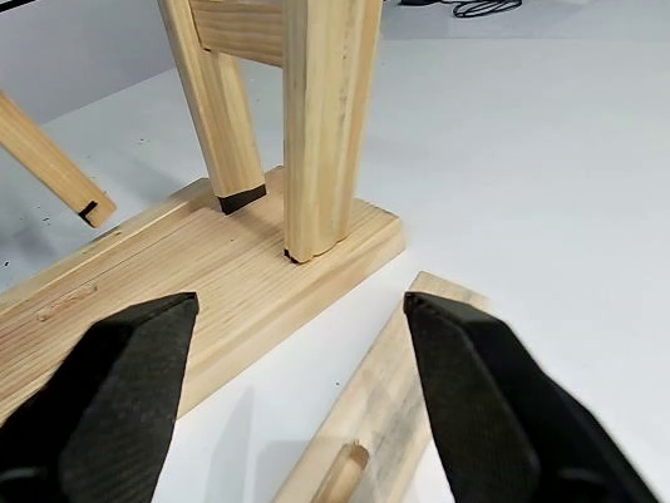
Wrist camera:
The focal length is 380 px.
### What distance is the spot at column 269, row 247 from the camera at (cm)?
The depth of the spot at column 269, row 247 is 23.5 centimeters.

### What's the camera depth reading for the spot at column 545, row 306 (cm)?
In camera coordinates, the spot at column 545, row 306 has a depth of 18.9 centimeters.

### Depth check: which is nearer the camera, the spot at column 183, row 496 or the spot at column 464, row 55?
For the spot at column 183, row 496 versus the spot at column 464, row 55, closer to the camera is the spot at column 183, row 496.

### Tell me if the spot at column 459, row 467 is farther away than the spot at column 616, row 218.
No

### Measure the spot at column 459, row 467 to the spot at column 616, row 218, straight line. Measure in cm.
The segment joining the spot at column 459, row 467 and the spot at column 616, row 218 has a length of 21.4 centimeters.

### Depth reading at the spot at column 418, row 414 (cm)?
In this image, the depth of the spot at column 418, row 414 is roughly 14.0 centimeters.

